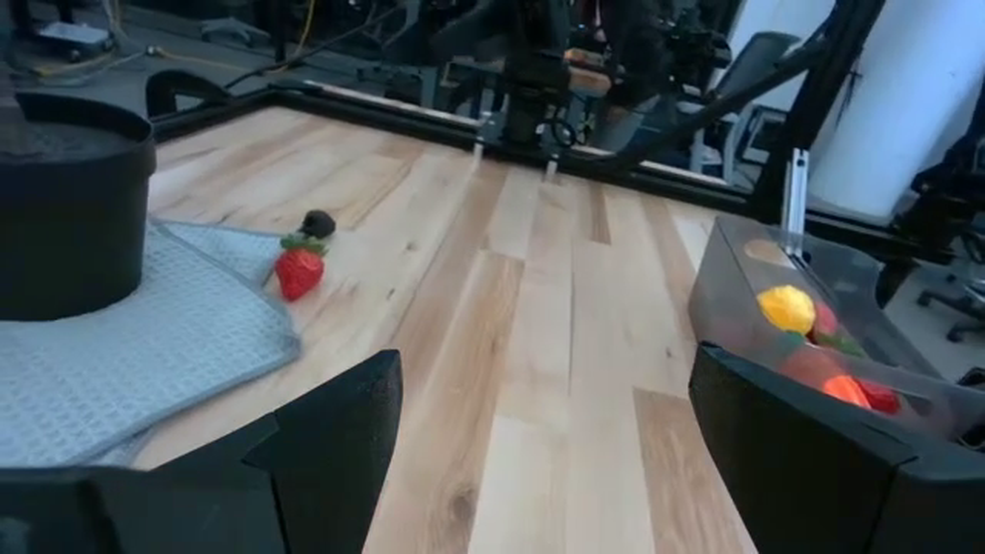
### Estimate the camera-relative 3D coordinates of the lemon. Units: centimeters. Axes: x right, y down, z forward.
(23.1, 1.5, 39.6)

